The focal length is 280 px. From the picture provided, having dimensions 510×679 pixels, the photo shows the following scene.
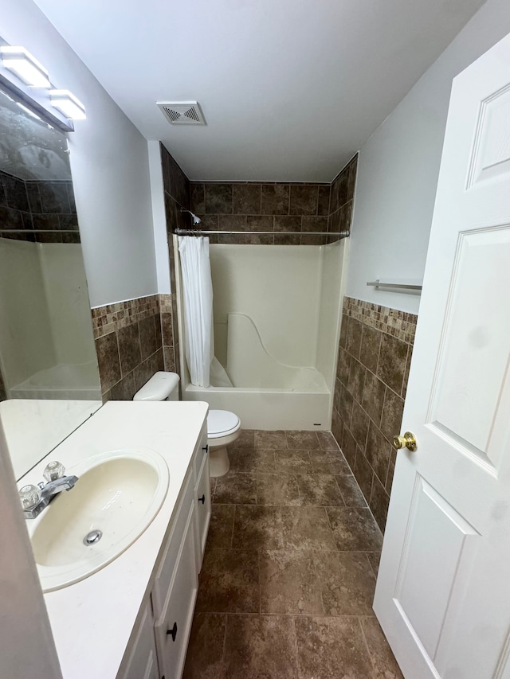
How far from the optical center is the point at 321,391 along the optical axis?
2.59 meters

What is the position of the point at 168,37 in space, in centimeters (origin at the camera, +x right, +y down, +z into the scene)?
(-34, -118, 109)

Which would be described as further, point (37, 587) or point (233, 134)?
point (233, 134)

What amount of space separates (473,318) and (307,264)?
236 cm

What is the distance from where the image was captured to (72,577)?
0.63m

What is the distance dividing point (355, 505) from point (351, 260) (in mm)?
1757

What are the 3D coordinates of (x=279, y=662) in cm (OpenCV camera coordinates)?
(10, 126, 108)

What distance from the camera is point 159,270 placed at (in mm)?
2131

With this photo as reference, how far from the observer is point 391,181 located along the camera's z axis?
5.23 ft

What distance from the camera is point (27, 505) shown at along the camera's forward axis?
0.76 metres

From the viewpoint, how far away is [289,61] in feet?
3.93

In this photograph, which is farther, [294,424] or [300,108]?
[294,424]

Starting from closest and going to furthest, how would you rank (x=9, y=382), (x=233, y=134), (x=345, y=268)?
1. (x=9, y=382)
2. (x=233, y=134)
3. (x=345, y=268)

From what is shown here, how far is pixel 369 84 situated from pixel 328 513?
236 cm

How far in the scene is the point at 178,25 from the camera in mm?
1034

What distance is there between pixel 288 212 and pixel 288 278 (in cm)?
64

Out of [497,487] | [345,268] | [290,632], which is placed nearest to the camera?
[497,487]

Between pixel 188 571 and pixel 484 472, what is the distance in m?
1.08

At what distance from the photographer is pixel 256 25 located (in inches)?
40.5

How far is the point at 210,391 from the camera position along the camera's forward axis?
256 centimetres

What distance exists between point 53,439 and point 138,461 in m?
0.37

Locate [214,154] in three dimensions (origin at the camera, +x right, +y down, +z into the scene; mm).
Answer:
(-304, -1402, 2092)
